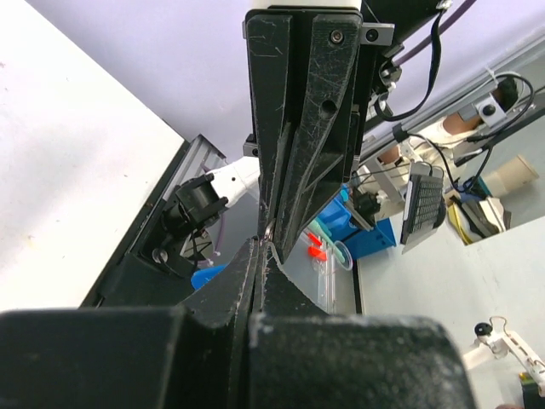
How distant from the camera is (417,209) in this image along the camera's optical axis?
68.5 cm

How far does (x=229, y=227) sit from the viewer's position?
796 millimetres

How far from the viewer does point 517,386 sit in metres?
1.782

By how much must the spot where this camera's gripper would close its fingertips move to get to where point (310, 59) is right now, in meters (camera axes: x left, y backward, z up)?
(-0.023, -0.005, 0.086)

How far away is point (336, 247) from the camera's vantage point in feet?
3.711

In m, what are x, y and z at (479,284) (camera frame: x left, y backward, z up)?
(-1.430, -2.265, -0.518)

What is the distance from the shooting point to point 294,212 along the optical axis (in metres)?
0.165

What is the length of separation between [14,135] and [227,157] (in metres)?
0.479

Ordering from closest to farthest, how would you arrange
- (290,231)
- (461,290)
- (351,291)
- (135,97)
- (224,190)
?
(290,231) → (224,190) → (135,97) → (461,290) → (351,291)

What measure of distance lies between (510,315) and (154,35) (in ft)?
7.827

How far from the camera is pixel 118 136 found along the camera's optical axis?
0.668 meters

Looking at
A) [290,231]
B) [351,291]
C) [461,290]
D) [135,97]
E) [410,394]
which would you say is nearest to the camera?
[410,394]

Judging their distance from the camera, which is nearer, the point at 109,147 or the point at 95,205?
the point at 95,205

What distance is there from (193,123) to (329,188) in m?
0.698

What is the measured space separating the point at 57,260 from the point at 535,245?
2651 millimetres

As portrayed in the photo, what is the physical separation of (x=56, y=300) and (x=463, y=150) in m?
0.704

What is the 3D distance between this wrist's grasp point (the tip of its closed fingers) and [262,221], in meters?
0.019

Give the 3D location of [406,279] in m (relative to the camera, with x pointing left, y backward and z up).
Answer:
(-1.099, -2.695, -0.578)

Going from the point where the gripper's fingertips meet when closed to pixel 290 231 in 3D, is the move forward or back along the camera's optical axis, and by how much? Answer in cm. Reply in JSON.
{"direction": "forward", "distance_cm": 1.9}

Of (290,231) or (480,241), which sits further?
(480,241)

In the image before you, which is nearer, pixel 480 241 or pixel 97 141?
pixel 97 141

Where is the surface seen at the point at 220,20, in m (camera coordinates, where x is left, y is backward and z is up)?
(0.101, -0.676, 0.383)

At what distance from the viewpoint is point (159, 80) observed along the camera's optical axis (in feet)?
2.542

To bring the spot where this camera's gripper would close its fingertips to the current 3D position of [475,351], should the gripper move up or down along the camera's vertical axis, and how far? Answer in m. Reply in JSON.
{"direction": "down", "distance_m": 0.345}

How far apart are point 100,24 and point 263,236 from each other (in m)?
0.772

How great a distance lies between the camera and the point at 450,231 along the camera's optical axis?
2683 millimetres

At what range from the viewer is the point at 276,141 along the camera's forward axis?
16.5 centimetres
